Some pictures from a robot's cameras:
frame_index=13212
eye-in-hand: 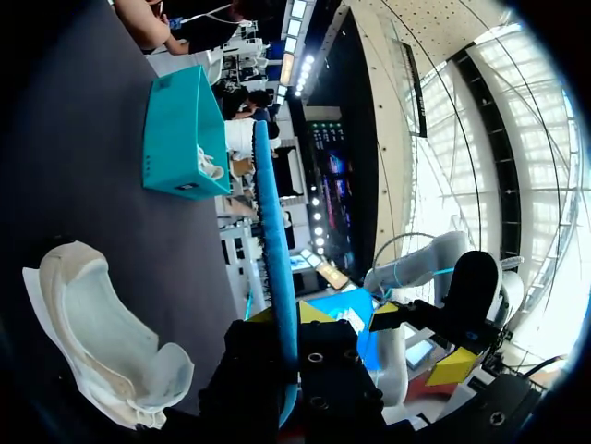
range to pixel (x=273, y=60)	4.52 metres
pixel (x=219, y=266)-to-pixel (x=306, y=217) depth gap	6.01 metres
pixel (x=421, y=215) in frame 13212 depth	5.19 metres
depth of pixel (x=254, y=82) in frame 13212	4.50 metres
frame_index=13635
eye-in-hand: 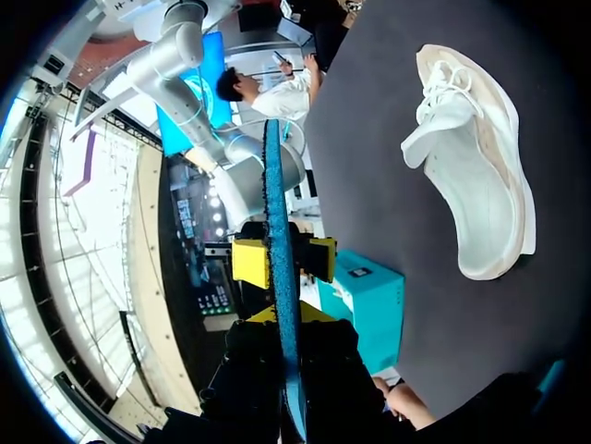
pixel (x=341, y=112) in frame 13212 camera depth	5.85 metres
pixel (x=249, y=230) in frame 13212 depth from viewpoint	2.33 metres
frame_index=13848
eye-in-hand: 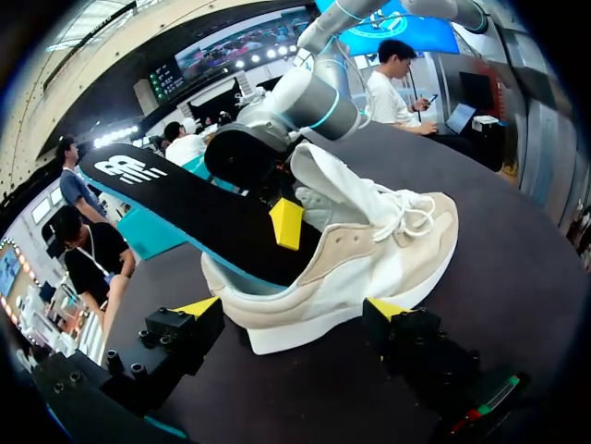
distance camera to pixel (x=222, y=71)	4.52 metres
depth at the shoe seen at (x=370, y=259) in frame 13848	0.13 metres
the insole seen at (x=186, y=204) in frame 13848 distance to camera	0.12 metres
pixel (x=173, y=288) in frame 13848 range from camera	0.32 metres
